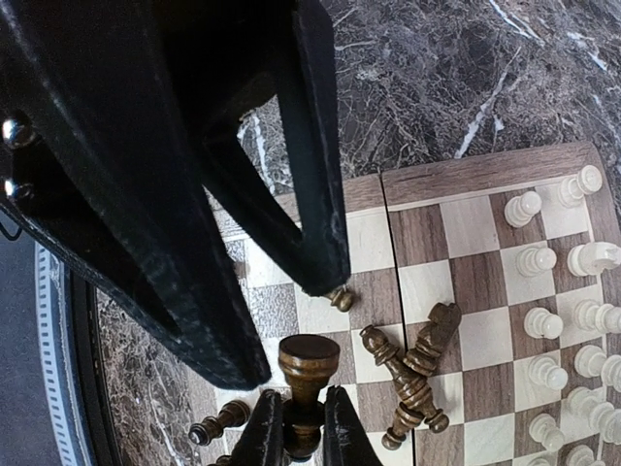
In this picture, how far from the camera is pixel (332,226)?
approx. 83 millimetres
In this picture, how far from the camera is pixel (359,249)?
approx. 181 millimetres
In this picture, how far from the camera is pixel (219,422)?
approx. 159 millimetres
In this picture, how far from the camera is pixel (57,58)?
approx. 26 millimetres
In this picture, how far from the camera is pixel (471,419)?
approx. 145 millimetres
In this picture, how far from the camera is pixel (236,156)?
approx. 102 millimetres
